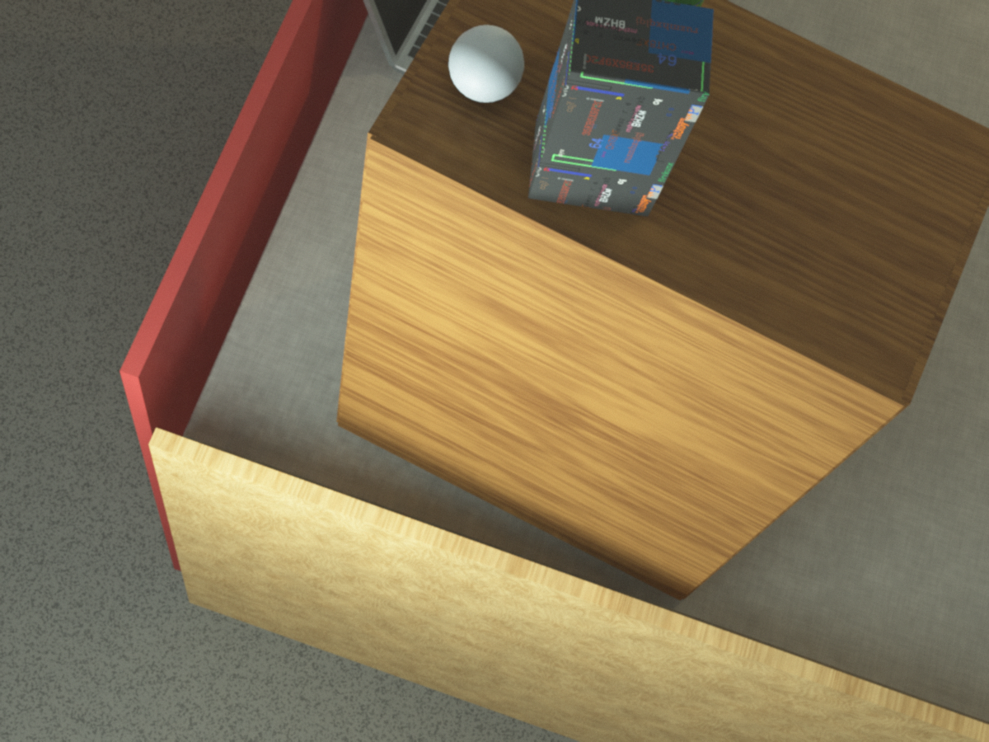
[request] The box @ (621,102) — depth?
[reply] 0.98 metres
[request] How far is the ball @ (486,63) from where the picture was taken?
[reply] 1.09 metres
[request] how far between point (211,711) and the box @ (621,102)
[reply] 1.53 metres
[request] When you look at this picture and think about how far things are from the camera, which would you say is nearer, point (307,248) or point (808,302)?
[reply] point (808,302)
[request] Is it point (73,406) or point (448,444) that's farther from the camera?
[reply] point (73,406)
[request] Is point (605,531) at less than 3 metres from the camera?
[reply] yep
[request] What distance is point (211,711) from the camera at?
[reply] 2.24 metres
